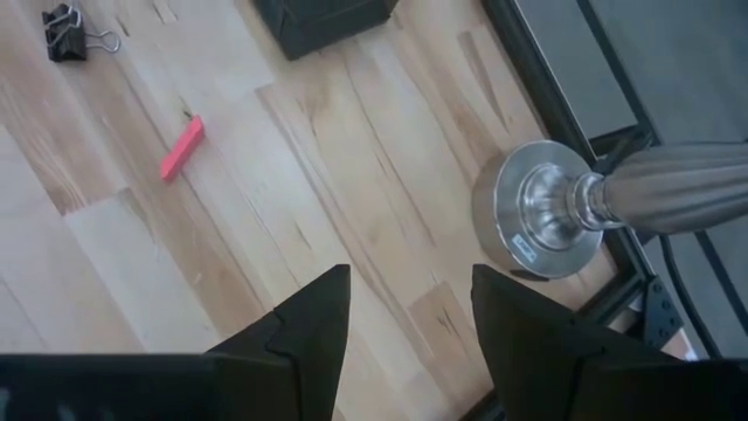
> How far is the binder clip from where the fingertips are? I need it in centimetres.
28.7
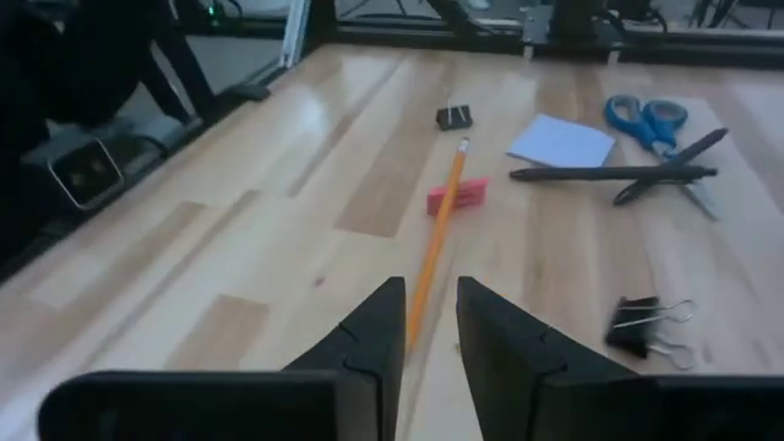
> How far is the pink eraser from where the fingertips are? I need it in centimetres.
19.2
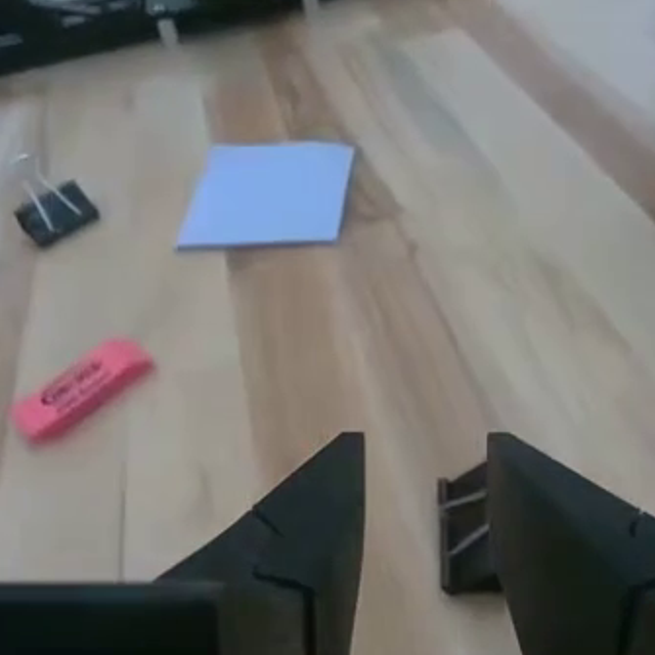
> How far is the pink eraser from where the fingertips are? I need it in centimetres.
16.6
